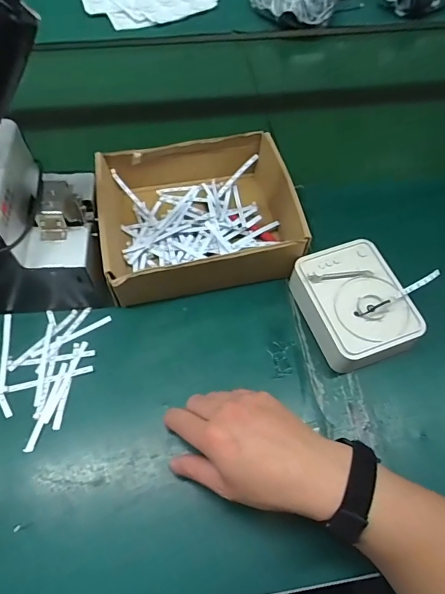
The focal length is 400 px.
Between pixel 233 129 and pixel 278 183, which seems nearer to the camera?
pixel 278 183

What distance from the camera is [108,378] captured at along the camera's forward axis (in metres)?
0.411

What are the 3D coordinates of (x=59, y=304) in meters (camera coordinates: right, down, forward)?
(-0.180, 0.009, 0.453)

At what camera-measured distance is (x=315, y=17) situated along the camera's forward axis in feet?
2.451

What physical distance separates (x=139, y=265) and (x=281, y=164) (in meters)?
0.200

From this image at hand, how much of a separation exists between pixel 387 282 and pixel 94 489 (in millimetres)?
352

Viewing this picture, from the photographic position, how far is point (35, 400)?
40.0cm

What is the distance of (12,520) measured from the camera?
1.149ft

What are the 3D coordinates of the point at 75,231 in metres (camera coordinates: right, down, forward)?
(-0.145, -0.064, 0.407)

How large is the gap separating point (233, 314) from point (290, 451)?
0.188 meters

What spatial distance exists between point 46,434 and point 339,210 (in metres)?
0.640

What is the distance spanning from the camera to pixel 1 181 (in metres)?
0.355

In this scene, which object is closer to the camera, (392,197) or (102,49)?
(392,197)

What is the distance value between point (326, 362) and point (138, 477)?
0.219 m

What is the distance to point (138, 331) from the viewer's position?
0.434 meters

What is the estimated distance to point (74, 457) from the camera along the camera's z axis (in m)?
0.376

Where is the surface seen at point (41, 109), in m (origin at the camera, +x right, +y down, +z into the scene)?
(-0.329, -0.339, 0.758)

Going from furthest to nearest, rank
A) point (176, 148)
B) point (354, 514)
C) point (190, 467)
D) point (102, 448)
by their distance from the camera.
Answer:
point (176, 148), point (102, 448), point (190, 467), point (354, 514)

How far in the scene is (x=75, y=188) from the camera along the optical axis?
43.3cm

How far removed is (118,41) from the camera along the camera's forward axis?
76.1 cm

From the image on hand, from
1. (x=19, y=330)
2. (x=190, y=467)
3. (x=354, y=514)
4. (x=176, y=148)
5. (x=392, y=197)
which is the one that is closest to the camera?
(x=354, y=514)

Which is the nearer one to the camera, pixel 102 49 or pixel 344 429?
pixel 344 429

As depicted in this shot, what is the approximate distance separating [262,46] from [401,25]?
0.933 ft
